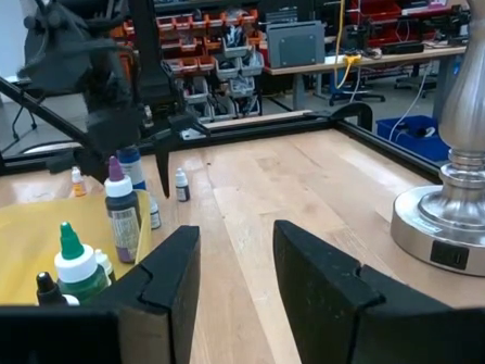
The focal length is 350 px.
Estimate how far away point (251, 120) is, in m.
0.849
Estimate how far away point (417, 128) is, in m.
2.616
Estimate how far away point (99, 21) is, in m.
0.362
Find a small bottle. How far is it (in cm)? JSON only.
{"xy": [83, 279], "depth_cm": 24.5}
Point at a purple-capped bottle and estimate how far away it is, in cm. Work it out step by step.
Pixel: (120, 195)
Endpoints: (107, 212), (138, 206)
Size in the image = sqrt((138 - 107)**2 + (212 - 206)**2) = 32 px
Real size ~ 3.2 cm
Depth = focal length * real size / size in the image = 350 * 3.2 / 32 = 35.0 cm
